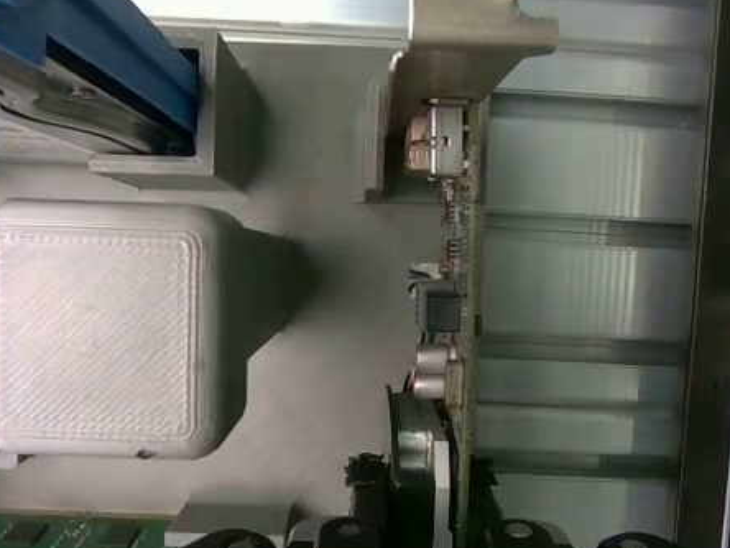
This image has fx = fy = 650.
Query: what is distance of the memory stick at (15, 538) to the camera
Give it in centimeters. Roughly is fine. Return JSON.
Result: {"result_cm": 20}
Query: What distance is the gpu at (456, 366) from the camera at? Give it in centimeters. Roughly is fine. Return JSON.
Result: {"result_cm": 14}
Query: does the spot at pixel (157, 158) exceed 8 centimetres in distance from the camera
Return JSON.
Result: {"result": true}
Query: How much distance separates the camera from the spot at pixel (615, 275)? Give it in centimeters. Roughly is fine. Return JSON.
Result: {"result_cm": 21}
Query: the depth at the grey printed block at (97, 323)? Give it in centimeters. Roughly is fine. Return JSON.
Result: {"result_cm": 7}
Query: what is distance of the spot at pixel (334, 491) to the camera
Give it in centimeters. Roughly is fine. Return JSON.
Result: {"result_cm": 21}
